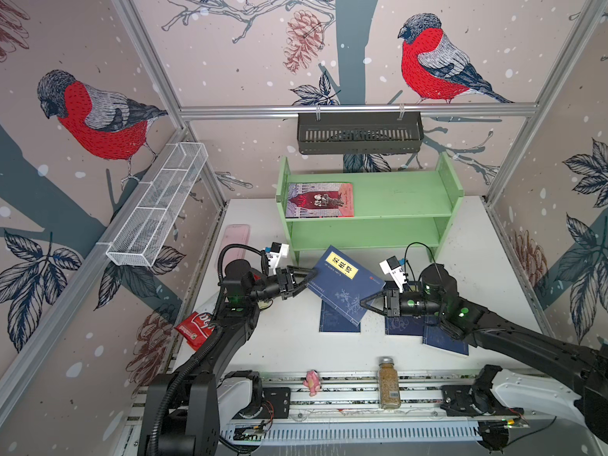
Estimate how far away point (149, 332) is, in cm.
82.1
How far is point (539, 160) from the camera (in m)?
0.976
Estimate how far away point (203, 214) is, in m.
1.142
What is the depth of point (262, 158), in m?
1.116
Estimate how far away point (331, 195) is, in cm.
85.1
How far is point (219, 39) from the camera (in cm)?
80.3
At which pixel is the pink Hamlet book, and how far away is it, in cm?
(303, 200), 83.8 cm
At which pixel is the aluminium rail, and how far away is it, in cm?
(342, 398), 76.3 cm
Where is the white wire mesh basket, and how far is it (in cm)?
(138, 243), 70.4 cm
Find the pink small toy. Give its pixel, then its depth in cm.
(312, 382), 75.9 cm
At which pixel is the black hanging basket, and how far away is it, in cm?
(329, 135), 107.3 cm
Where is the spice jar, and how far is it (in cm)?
(388, 392), 71.4 cm
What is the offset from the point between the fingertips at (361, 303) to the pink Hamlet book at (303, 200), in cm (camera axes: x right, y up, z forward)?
-16.3, 26.9, 12.7
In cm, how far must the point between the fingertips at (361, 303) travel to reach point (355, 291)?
3.4
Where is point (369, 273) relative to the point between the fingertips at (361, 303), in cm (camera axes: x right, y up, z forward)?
2.3, 7.3, 1.6
